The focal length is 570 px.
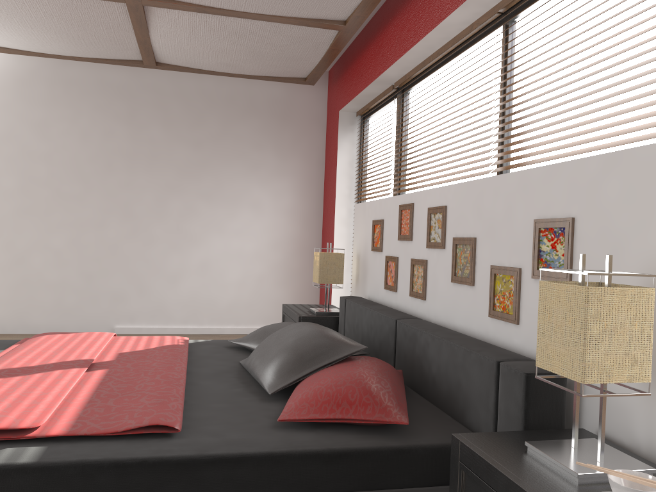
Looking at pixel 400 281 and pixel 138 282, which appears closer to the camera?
pixel 400 281

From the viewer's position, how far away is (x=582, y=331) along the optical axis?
1232 millimetres

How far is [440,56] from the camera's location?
3.44 m

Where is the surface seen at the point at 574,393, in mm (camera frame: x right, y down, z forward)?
(543, 324, 1252)

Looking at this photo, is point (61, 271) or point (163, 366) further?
point (61, 271)

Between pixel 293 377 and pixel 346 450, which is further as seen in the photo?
pixel 293 377

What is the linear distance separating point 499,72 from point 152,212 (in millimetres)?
3489

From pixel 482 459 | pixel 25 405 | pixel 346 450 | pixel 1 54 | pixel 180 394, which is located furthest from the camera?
pixel 1 54

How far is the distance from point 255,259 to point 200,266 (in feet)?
1.69

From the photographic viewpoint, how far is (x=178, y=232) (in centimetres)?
530

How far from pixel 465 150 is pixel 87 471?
2.39 metres

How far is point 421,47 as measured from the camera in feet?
11.1

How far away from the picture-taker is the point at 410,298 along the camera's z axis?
301 centimetres

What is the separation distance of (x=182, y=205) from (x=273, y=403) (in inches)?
139

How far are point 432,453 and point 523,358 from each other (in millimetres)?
421

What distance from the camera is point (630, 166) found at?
152 centimetres

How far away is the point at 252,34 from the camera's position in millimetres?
3968

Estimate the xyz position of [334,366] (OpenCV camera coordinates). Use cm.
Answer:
(3, 46, 218)

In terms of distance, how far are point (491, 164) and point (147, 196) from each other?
3417mm

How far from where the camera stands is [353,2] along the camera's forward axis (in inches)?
135

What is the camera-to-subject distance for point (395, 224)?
3.28 meters

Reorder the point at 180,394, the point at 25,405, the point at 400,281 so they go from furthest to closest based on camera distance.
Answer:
the point at 400,281 > the point at 180,394 > the point at 25,405

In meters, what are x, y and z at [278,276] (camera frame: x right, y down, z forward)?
(-0.48, 0.30, 5.53)
